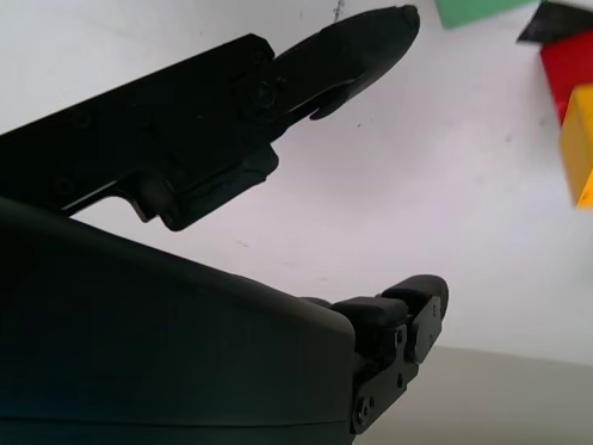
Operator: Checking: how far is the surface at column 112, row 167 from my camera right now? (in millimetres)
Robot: 77 mm.
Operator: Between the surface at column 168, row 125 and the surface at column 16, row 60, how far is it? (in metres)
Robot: 0.325 m.
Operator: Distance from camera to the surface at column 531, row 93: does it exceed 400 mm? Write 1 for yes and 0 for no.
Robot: 0
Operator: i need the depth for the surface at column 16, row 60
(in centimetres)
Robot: 33.5 cm.
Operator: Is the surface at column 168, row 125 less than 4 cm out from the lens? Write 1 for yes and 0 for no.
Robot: 0
